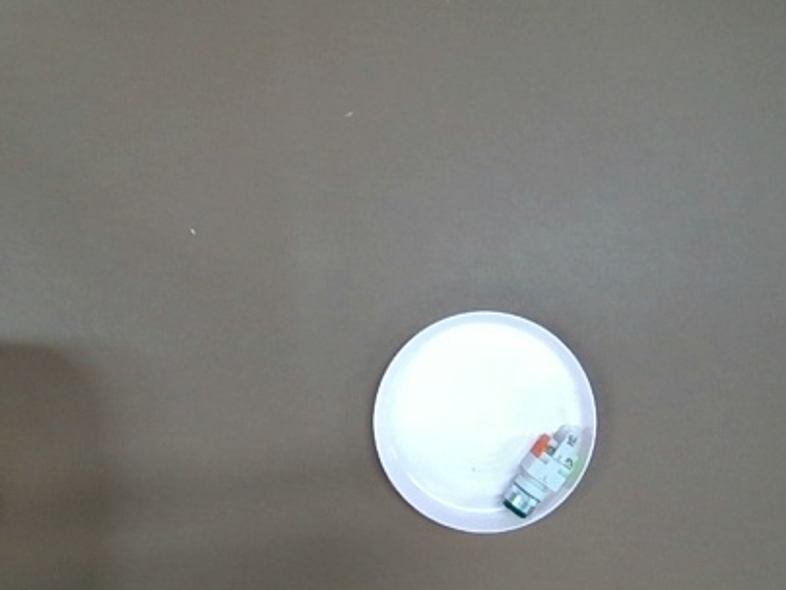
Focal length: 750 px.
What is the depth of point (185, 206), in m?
0.648
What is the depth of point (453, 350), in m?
0.635
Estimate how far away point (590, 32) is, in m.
0.629
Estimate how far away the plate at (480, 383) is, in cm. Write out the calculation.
Actual size ~ 18.4 cm
Edges: (435, 520), (533, 324)
Size in the image = sqrt((533 - 435)**2 + (520 - 324)**2) = 219 px
Distance from the camera = focal length * actual size / size in the image = 750 * 18.4 / 219 = 63.0 cm
